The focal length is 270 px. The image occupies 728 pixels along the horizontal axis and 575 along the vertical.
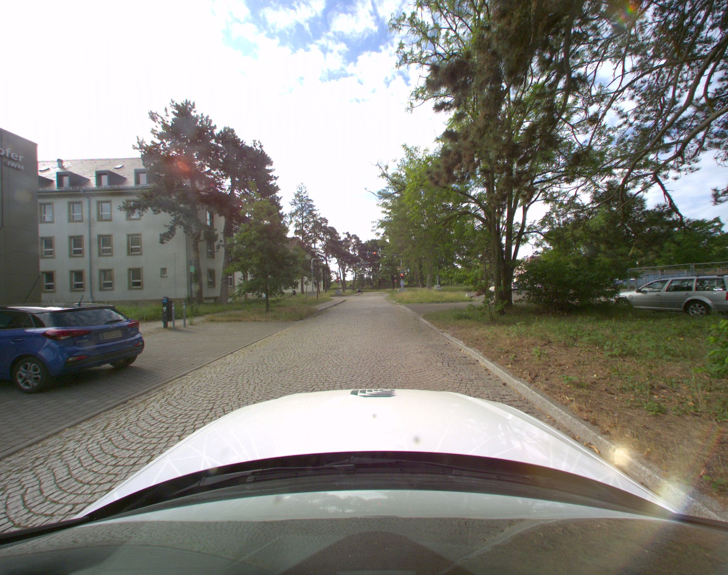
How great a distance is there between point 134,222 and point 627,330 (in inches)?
1464

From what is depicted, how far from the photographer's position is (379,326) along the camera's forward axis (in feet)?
34.8

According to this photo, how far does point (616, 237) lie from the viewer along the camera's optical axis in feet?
28.2

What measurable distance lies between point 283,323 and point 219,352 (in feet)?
20.1

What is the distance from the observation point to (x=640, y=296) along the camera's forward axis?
35.5 feet

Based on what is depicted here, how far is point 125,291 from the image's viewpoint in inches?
1084

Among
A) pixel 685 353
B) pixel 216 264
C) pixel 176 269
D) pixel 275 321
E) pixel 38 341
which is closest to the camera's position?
pixel 685 353

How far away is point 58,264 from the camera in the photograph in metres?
27.6

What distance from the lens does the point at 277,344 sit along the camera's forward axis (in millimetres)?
7892

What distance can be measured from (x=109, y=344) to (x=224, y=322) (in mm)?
9304

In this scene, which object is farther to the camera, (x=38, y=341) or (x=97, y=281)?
(x=97, y=281)

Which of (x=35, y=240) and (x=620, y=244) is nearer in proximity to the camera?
(x=620, y=244)

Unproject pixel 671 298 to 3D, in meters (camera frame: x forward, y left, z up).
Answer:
(9.70, -10.78, -0.45)

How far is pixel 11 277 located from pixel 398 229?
66.6 ft

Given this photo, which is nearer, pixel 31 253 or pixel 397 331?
pixel 397 331

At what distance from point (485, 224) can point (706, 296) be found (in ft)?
23.5

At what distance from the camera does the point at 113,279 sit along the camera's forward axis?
27.5 metres

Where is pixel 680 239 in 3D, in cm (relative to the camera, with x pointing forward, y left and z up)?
(896, -1024, 151)

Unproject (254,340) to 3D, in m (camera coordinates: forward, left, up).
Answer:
(9.13, 3.85, -1.82)

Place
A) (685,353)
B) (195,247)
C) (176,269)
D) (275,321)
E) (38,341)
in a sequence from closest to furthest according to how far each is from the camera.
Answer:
(685,353), (38,341), (275,321), (195,247), (176,269)

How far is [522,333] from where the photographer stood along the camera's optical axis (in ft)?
20.0

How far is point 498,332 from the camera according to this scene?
6.47m

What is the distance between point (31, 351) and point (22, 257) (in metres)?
16.6
